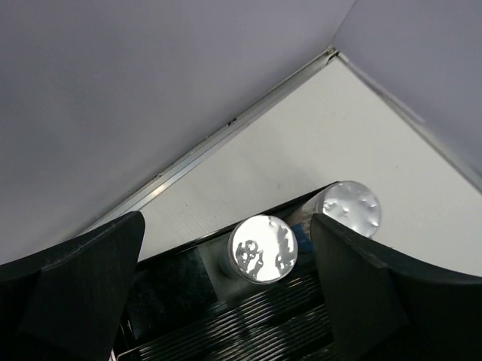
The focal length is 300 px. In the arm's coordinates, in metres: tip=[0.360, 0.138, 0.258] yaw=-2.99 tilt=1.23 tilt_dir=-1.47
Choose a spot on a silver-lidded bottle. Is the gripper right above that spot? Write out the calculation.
Silver-lidded bottle: at (260, 255)
Going straight down, the gripper lands at: (207, 262)
Offset right in the image ≈ 0.039 m
Offset up in the image ≈ -0.006 m (measured parallel to the ground, though from here the point appears above the landing spot)
Image right, in the arm's axes = (cos(yaw), sin(yaw)) = (cos(-2.99), sin(-2.99)) = (-0.989, -0.151)
Image up, in the arm's axes = (-sin(yaw), cos(yaw)) = (0.151, -0.989)
Move = offset right × image right + offset up × image up = 0.039 × (-0.989, -0.151) + (-0.006) × (0.151, -0.989) = (-0.039, 0.000) m
Target = tip + move = (0.360, 0.138) + (-0.039, 0.000) = (0.321, 0.138) m
Distance to move = √((-0.039)² + 0.000²) = 0.039 m
Lined up (within 0.02 m)? 0.039 ≥ 0.02, so no
